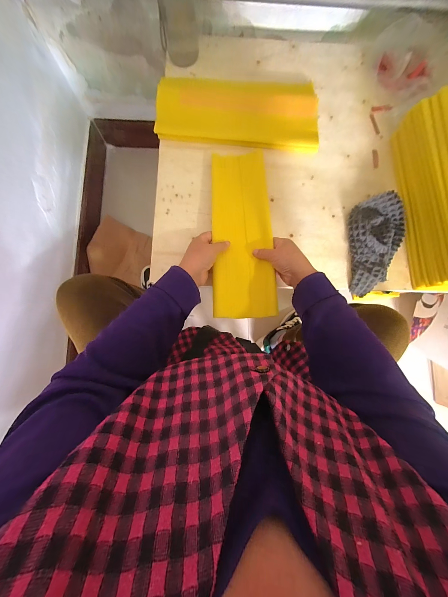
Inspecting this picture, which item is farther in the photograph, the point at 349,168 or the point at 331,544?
the point at 349,168

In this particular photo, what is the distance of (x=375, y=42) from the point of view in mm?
548

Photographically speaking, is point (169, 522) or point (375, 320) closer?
point (169, 522)

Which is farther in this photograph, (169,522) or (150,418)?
(150,418)

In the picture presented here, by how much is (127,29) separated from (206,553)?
1016 millimetres

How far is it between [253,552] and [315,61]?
2.882 ft

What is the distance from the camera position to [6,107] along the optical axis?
1.708 ft

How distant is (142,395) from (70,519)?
99mm

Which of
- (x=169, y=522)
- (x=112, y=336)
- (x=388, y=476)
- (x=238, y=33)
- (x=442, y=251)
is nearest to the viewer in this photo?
(x=169, y=522)

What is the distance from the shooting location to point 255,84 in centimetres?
55.1

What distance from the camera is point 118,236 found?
2.837 ft

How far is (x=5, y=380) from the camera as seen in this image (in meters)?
0.51

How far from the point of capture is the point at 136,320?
29.7 cm

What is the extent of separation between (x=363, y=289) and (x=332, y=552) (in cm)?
44.3

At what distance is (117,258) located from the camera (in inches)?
34.58

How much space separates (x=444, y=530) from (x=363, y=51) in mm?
907

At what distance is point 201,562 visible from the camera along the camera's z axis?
0.11 meters

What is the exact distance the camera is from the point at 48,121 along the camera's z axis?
648mm

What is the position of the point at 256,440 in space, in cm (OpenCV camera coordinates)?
(2.8, 12.4, 19.5)

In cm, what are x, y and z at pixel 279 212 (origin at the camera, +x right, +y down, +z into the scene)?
(12.3, -19.2, 49.6)

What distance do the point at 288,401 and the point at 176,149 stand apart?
550 mm

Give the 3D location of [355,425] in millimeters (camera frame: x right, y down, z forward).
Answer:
(134, 130, 229)

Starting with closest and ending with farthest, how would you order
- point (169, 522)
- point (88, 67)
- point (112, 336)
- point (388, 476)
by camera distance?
point (169, 522) < point (388, 476) < point (112, 336) < point (88, 67)
